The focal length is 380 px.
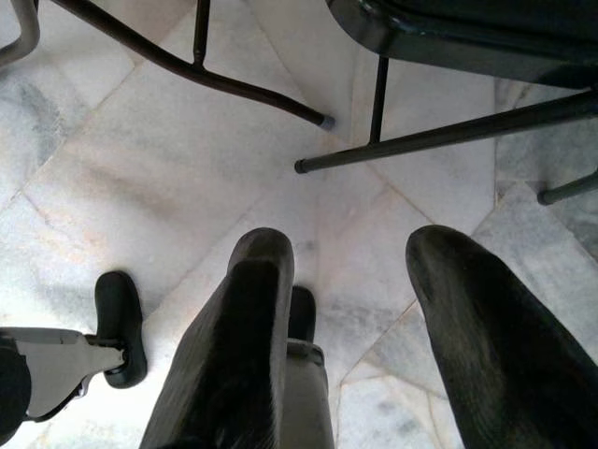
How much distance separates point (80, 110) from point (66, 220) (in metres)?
0.197

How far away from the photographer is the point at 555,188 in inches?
24.03

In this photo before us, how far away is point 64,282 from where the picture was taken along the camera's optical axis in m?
0.660

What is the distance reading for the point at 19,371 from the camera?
34.2 centimetres

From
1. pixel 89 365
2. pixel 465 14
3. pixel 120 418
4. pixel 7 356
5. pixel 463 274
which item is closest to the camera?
pixel 463 274

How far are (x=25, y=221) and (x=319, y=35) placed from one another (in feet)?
2.022

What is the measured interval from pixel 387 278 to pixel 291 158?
26.7 centimetres

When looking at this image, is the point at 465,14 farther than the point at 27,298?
No

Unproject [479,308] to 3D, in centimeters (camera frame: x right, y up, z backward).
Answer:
(3.2, -1.6, -6.8)

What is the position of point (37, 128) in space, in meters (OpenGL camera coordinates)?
(-0.470, 0.165, -0.672)

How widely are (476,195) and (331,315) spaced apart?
1.083 ft

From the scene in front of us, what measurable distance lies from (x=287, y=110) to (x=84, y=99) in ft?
1.228

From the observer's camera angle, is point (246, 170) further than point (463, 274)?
Yes

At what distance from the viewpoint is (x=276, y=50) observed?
2.202 ft

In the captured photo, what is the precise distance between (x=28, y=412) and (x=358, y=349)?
1.526 feet

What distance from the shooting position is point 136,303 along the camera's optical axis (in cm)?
64.8

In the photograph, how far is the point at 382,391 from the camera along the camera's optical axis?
2.126 feet

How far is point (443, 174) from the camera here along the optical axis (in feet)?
2.181

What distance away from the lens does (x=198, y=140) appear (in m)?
0.667

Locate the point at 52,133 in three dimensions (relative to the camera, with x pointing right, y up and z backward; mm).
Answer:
(-442, 157, -671)

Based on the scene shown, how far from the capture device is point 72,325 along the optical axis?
0.655 m

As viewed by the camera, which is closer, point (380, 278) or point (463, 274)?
point (463, 274)

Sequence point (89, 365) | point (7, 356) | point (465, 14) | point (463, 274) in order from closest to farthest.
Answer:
point (463, 274)
point (465, 14)
point (7, 356)
point (89, 365)
